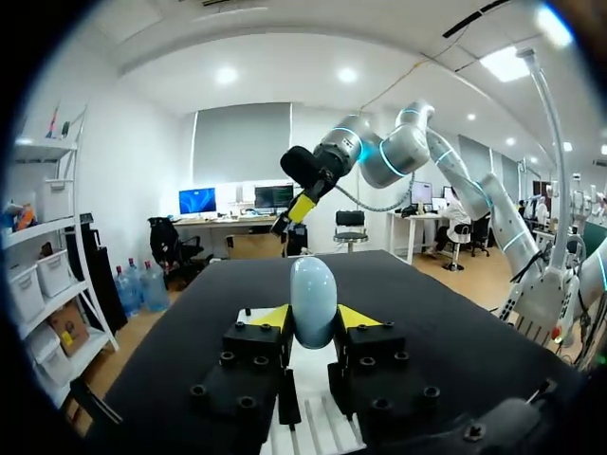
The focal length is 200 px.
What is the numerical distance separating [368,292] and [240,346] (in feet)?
1.372

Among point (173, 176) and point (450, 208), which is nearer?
point (450, 208)

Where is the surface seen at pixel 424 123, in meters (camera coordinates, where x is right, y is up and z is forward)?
(0.325, 0.315, 0.456)

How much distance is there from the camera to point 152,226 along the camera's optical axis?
1.597 m

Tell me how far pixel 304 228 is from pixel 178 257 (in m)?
1.613

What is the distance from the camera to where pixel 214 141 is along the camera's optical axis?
8.349 feet

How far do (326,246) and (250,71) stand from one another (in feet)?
8.454

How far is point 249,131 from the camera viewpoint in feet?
8.537

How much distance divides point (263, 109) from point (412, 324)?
3.188 meters

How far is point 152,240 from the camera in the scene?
1613mm

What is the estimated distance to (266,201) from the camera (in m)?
2.609

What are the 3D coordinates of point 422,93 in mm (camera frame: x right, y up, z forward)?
(1479, 1870, 1921)

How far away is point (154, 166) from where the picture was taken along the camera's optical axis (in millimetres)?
1923

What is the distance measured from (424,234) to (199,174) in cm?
381.2

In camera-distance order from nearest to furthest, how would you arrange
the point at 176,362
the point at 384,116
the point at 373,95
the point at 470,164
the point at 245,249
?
the point at 176,362 < the point at 245,249 < the point at 373,95 < the point at 384,116 < the point at 470,164

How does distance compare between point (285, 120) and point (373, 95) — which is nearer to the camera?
point (373, 95)

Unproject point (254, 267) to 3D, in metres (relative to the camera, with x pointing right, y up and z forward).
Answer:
(-0.191, -0.119, 0.625)

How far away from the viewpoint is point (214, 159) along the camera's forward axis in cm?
258.9

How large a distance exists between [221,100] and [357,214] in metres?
2.511

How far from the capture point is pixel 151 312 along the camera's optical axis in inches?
52.24

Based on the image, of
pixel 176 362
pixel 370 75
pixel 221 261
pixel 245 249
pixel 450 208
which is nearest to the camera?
pixel 176 362

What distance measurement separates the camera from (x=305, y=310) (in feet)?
0.313
